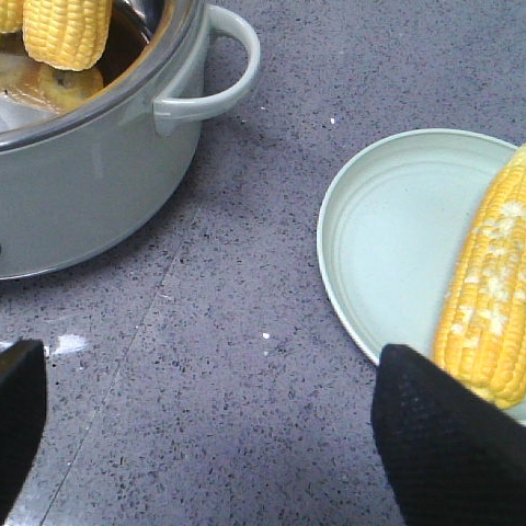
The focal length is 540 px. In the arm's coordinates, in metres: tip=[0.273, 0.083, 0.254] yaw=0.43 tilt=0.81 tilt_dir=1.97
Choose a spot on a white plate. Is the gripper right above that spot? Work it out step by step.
White plate: pixel (399, 205)
Where the gripper would land: (194, 455)
Offset right in the image ≈ 0.135 m
Offset up in the image ≈ 0.162 m
Image right, in the arm's axes = (cos(yaw), sin(yaw)) = (cos(0.43), sin(0.43)) = (0.909, 0.417)
Image up, in the arm's axes = (-sin(yaw), cos(yaw)) = (-0.417, 0.909)
Move = offset right × image right + offset up × image up = 0.135 × (0.909, 0.417) + 0.162 × (-0.417, 0.909) = (0.055, 0.204) m
Target = tip + move = (0.273, 0.083) + (0.055, 0.204) = (0.328, 0.287) m
Distance to move = √(0.055² + 0.204²) = 0.211 m
Lined up (within 0.02 m)? 0.211 ≥ 0.02, so no
